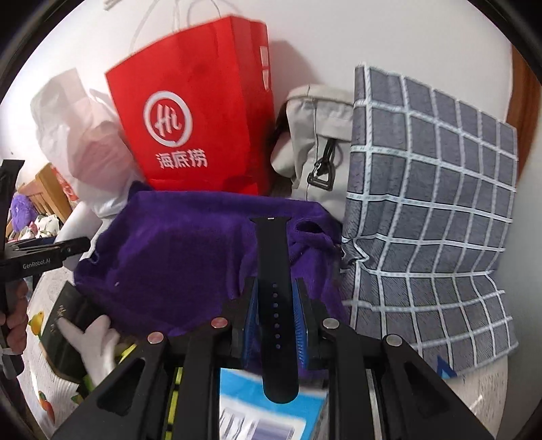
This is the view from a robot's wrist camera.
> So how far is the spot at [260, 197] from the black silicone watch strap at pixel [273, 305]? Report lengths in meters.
Straight line: 0.196 meters.
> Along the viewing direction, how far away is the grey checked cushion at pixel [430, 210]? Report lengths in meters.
It's about 0.167 meters away.
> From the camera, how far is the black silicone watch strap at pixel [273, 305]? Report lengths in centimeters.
The camera is 10.4 centimeters from the black silicone watch strap at pixel [273, 305].
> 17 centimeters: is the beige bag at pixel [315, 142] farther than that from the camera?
yes
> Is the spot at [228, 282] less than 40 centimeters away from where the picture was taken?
yes
